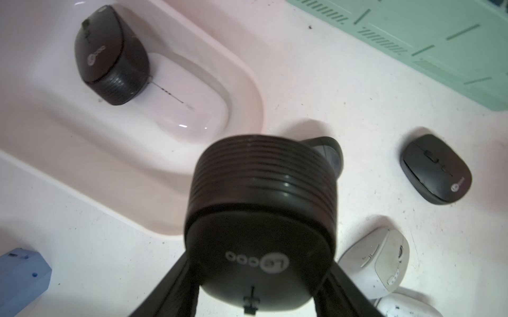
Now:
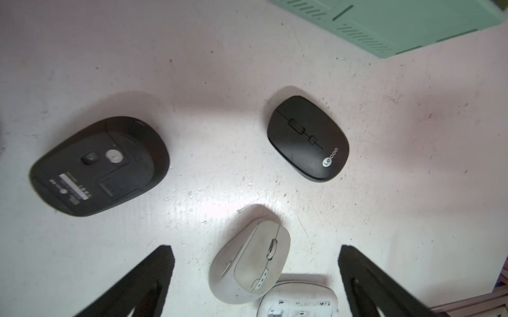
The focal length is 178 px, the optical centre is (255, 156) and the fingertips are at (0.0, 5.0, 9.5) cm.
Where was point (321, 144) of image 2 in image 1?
[451, 172]
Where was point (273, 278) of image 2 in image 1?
[401, 280]
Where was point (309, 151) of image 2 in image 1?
[440, 176]
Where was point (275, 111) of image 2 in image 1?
[411, 143]
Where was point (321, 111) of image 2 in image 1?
[449, 147]
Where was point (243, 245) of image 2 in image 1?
[380, 244]
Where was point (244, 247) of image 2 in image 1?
[381, 246]
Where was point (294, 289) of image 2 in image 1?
[405, 300]
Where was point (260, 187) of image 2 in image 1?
[386, 202]
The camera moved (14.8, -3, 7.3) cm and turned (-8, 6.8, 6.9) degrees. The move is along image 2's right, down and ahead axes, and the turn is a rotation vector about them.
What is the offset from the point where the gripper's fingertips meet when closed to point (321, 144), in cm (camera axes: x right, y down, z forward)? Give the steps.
In image 1: (451, 172)
Lens distortion: small
Without the rotation = (451, 172) rotated by (8, -6.8, -6.9) degrees = (409, 127)
Disparity in x = 409 - 321 = 88 px
Pixels from centre = 409 - 255 = 154 px
Depth = (focal length · move right - pixels from centre · move ahead) / disparity = (178 · 14.8 - 154 · 7.3) / 88 = (2634.4 - 1124.2) / 88 = 1510.2 / 88 = 17.2 cm
Right of the camera = (x - centre x) · depth / focal length = (321 - 255) · 17.2 / 178 = 6.4 cm
Down from the camera = (y - centre y) · depth / focal length = (144 - 156) · 17.2 / 178 = -1.2 cm
Offset = (right, down, depth) - fingertips = (6.4, -1.2, 17.2) - (0.0, 5.0, 9.5) = (6.4, -6.2, 7.7) cm
Between the fingers? no
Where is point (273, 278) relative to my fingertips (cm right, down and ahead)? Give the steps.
In image 1: (401, 280)
Lens distortion: small
Without the rotation = (401, 280) rotated by (8, -6.8, -6.9) degrees = (370, 224)
Disparity in x = 370 - 273 = 97 px
Pixels from centre = 370 - 255 = 115 px
Depth = (focal length · move right - pixels from centre · move ahead) / disparity = (178 · 14.8 - 115 · 7.3) / 97 = (2634.4 - 839.5) / 97 = 1794.9 / 97 = 18.5 cm
Right of the camera ≈ 1.9 cm
Down from the camera ≈ 12.0 cm
Offset = (right, down, depth) - fingertips = (1.9, 12.0, 18.5) - (0.0, 5.0, 9.5) = (1.9, 7.0, 9.0) cm
Between the fingers? no
